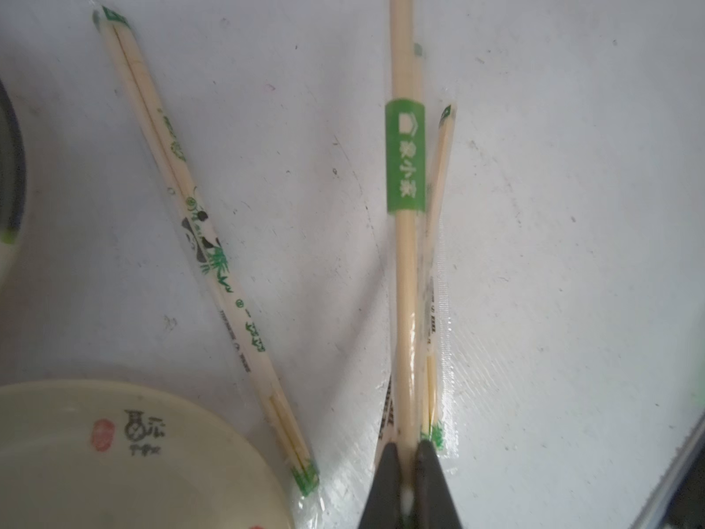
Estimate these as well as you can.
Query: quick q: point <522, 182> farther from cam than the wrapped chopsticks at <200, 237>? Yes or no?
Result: Yes
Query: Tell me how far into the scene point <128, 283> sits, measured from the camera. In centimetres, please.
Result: Approx. 13.1 centimetres
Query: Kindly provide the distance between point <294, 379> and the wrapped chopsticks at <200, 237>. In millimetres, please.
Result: Approx. 70 millimetres
